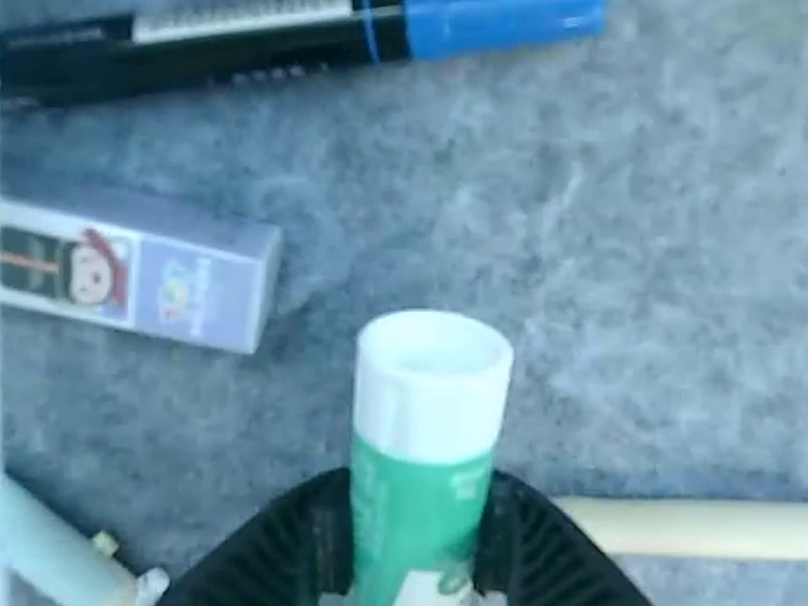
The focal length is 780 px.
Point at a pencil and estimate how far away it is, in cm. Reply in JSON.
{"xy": [711, 534], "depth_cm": 14.6}
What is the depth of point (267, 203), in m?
0.120
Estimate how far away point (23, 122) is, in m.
0.115
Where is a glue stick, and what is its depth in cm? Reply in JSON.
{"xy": [419, 487], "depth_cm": 10.9}
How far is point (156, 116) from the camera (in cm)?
11.4
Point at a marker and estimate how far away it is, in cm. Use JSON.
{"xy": [310, 26], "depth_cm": 10.1}
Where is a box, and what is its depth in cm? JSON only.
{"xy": [139, 267], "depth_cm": 11.1}
